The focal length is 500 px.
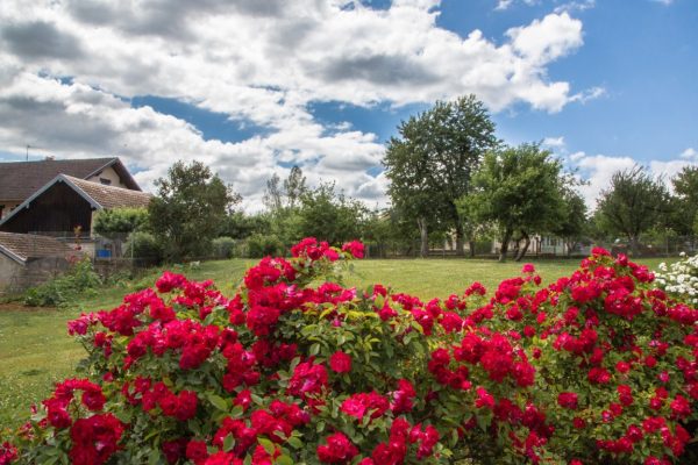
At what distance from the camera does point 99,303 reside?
52.3 ft

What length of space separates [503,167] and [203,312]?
28515 millimetres

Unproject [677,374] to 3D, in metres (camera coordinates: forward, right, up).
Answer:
(3.64, 2.39, -1.04)

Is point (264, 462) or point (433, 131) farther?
point (433, 131)

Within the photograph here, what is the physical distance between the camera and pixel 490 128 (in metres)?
41.1

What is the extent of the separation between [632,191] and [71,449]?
42.2 metres

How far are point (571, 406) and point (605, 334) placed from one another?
0.66 m

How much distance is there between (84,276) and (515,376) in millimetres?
20060

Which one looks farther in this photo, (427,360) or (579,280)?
(579,280)

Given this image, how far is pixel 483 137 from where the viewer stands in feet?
134

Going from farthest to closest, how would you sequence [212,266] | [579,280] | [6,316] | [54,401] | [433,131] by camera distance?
1. [433,131]
2. [212,266]
3. [6,316]
4. [579,280]
5. [54,401]

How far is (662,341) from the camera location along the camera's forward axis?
391 cm

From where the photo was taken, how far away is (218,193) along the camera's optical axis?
81.3 feet

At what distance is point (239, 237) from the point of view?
40.7 metres

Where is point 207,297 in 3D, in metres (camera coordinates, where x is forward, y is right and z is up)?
(3.16, -0.89, -0.41)

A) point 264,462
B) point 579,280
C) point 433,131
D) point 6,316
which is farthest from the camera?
point 433,131

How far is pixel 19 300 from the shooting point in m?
17.8

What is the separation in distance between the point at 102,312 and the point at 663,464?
3.51m

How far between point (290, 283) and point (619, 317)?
2536mm

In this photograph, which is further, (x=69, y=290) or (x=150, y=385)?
(x=69, y=290)

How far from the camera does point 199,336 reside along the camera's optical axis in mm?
2275

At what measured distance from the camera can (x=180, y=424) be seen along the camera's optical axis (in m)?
2.39

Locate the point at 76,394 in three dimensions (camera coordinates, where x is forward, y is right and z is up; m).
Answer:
(2.45, -1.33, -0.79)
